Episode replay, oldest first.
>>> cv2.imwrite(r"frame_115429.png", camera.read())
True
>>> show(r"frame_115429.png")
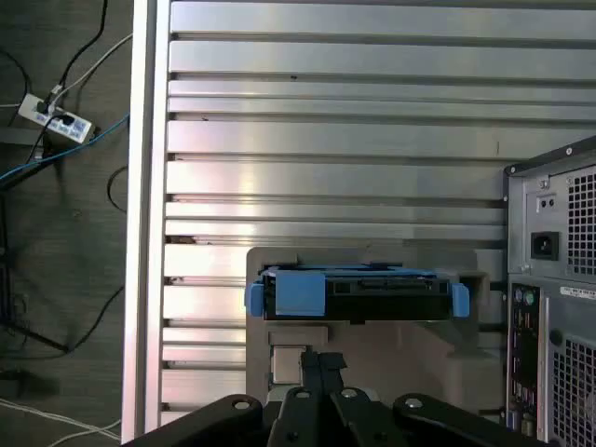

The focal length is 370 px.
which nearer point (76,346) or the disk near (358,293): The disk near (358,293).
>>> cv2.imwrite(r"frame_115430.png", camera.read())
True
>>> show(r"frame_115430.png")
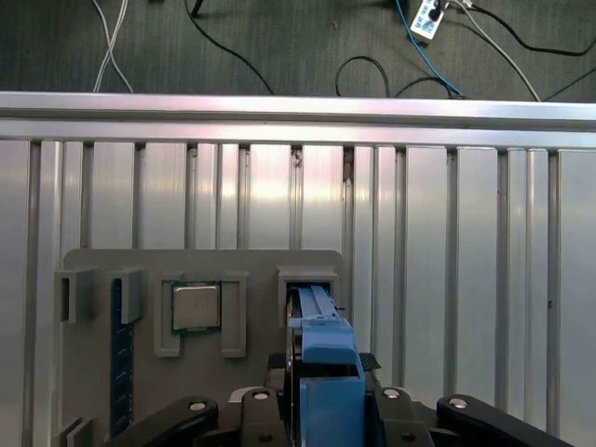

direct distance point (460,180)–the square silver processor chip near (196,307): 22.1 centimetres.
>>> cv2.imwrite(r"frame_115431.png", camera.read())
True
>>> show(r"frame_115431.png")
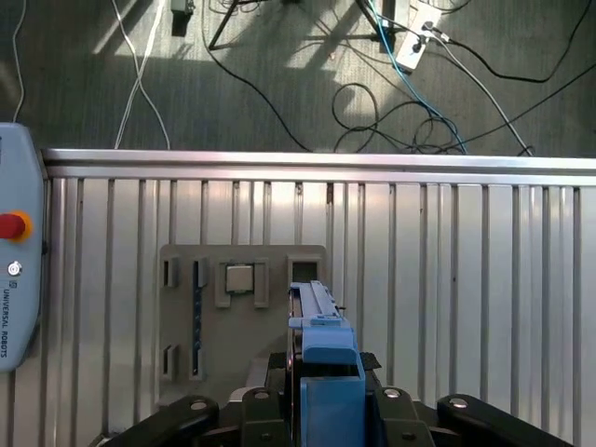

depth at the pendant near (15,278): 43.2 centimetres.
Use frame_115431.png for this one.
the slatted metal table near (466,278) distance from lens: 47.0 centimetres.
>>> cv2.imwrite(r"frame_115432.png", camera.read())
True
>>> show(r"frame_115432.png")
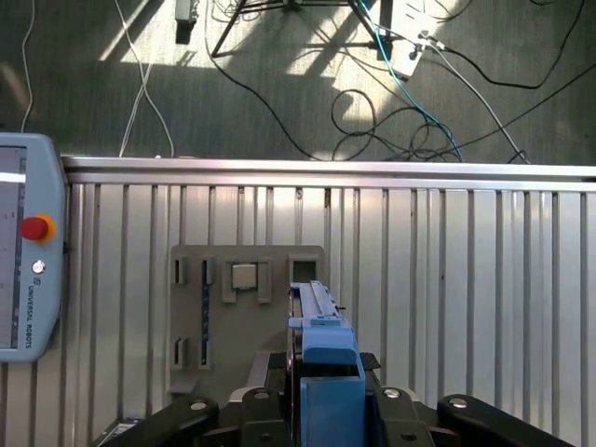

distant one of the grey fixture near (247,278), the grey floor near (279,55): The grey floor.
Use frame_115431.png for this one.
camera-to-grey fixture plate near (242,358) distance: 45.6 centimetres.
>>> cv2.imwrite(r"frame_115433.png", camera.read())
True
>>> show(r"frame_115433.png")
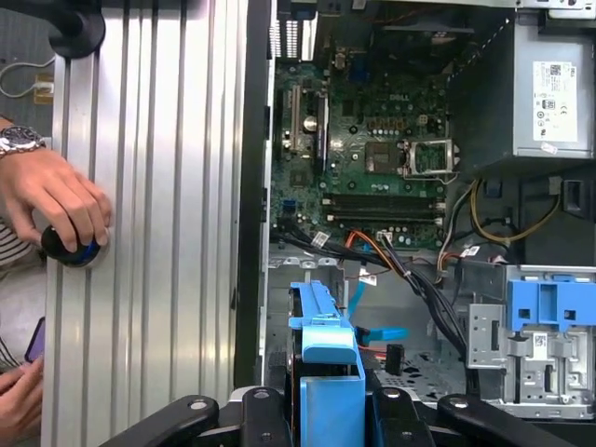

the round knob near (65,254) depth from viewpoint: 45.6 centimetres.
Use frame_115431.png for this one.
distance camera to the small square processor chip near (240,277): 45.1 centimetres.
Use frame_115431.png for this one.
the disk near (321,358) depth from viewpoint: 12.2 centimetres.
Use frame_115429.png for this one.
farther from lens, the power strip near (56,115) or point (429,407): The power strip near (56,115).
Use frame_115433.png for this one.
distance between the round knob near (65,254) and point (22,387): 26.4 centimetres.
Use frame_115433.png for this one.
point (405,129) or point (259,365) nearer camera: Point (259,365).
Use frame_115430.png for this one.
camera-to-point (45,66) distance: 112.9 centimetres.
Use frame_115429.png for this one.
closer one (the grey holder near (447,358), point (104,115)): The grey holder near (447,358).
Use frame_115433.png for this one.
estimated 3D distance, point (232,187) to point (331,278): 21.3 centimetres.
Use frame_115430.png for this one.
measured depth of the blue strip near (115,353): 25.0 centimetres.
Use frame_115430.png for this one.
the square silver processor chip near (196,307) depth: 26.2 centimetres.
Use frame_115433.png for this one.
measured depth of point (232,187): 51.1 centimetres.
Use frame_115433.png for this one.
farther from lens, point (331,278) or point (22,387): Point (22,387).
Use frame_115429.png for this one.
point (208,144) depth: 35.9 centimetres.
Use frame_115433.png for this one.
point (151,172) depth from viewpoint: 51.0 centimetres.
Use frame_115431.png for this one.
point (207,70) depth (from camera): 132.1 centimetres.
